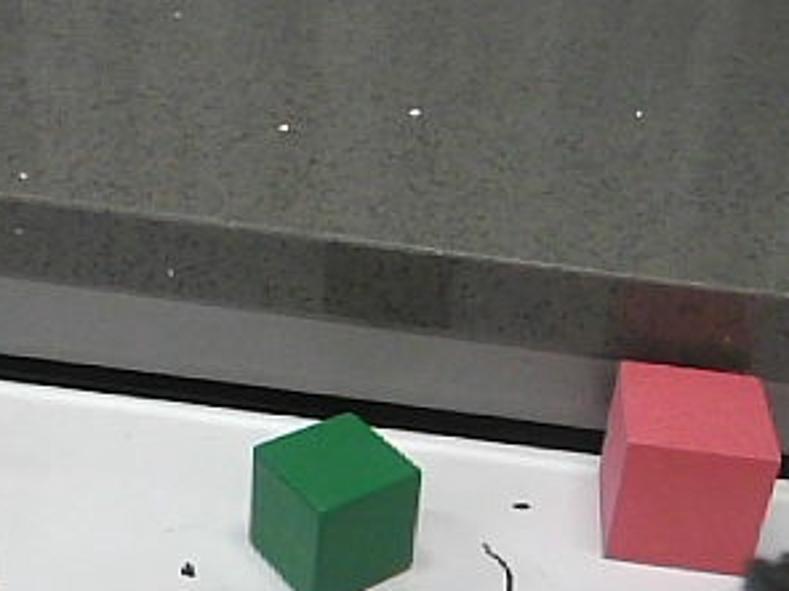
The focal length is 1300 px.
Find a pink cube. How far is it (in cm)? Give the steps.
Position in the image: (691, 461)
Opposite edges: (677, 564), (702, 371)
Size in pixels = √((702 - 677)² + (564 - 371)²) = 195 px
Physical size ≈ 8.1 cm
Depth = focal length × physical size / size in pixels = 1300 × 8.1 / 195 = 54.0 cm
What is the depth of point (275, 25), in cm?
79.1
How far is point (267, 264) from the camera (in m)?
0.575
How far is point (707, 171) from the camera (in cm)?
65.6
